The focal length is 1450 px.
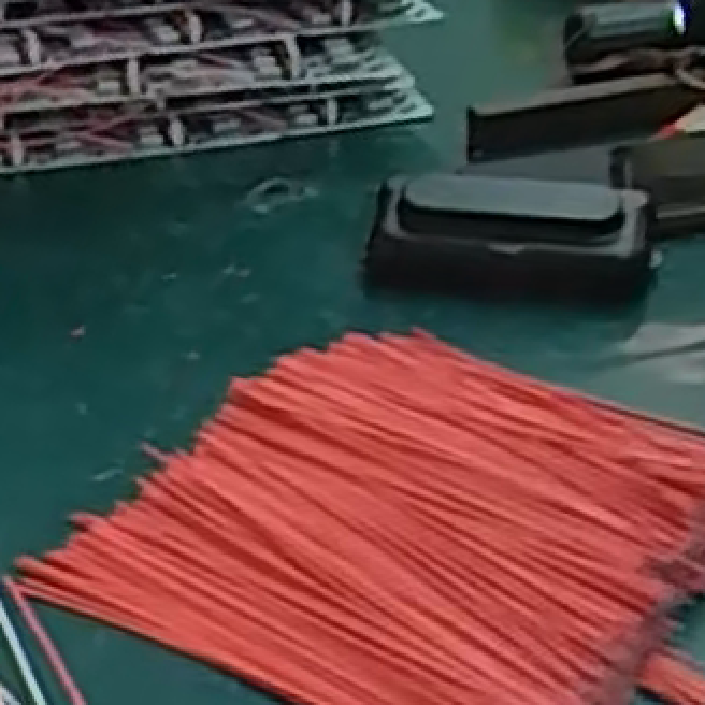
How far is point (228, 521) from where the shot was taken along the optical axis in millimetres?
412

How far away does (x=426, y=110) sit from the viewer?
697 mm

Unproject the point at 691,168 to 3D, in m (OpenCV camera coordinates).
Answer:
(0.161, -0.087, 0.689)

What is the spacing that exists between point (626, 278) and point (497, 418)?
127 millimetres

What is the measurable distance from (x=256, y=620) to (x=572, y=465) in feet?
0.325

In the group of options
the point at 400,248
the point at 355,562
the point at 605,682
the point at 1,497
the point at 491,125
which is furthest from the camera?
the point at 491,125

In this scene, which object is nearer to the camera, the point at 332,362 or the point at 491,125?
the point at 332,362

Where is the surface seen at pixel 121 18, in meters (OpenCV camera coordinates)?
(-0.108, -0.155, 0.670)

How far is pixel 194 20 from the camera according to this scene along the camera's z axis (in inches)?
26.30

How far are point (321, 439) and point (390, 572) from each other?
0.058 metres

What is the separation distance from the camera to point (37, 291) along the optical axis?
1.906 ft

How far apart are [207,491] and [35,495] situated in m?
0.057

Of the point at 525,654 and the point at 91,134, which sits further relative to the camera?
the point at 91,134

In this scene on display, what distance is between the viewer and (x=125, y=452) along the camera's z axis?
1.506ft

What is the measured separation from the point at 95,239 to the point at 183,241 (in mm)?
43

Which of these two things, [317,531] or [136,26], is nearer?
[317,531]

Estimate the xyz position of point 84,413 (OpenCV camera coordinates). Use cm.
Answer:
(-8.9, 2.0, 48.2)

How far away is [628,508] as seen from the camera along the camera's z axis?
1.293 feet

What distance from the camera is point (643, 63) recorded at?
674 mm

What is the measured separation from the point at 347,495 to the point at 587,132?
305 millimetres

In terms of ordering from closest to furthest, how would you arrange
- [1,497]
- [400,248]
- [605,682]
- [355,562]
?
[605,682] < [355,562] < [1,497] < [400,248]

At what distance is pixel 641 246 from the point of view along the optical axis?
0.542 meters

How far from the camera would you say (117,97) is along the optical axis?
2.205 ft
